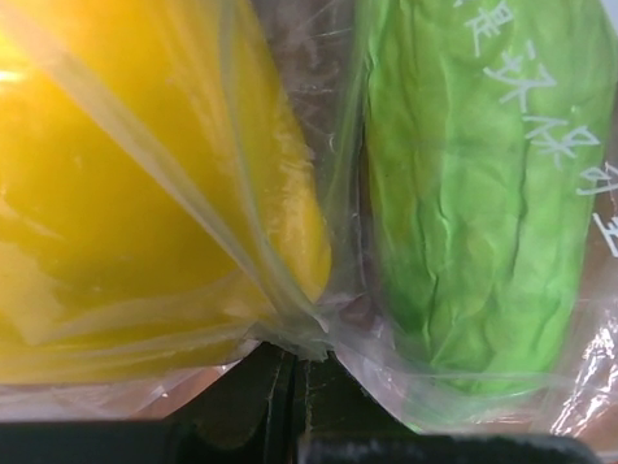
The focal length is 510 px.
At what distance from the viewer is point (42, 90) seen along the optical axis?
0.315 ft

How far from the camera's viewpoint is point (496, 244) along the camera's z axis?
12.0cm

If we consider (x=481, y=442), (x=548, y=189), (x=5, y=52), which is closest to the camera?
(x=481, y=442)

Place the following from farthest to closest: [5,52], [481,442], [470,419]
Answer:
1. [470,419]
2. [5,52]
3. [481,442]

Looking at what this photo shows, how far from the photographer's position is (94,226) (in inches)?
4.20

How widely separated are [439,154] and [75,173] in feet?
0.26

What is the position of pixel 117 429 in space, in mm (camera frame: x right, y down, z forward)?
(-13, 13, 34)

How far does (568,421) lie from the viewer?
162 millimetres

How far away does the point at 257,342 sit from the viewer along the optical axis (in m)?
0.12

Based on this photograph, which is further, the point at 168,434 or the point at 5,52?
the point at 5,52

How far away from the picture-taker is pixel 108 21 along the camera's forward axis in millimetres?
94

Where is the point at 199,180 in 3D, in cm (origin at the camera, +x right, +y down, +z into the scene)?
(-2.3, -1.1, 10.8)

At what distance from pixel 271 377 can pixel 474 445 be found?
6.5 centimetres

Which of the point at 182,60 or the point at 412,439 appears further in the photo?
the point at 182,60

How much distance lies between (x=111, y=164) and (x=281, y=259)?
42 millimetres

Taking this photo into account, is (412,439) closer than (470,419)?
Yes

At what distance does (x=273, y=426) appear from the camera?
0.243ft

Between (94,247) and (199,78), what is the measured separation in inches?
1.65

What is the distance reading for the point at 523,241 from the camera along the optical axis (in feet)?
0.40

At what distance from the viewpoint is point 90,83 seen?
0.10 metres

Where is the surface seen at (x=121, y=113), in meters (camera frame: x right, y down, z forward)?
(-0.036, -0.023, 0.099)
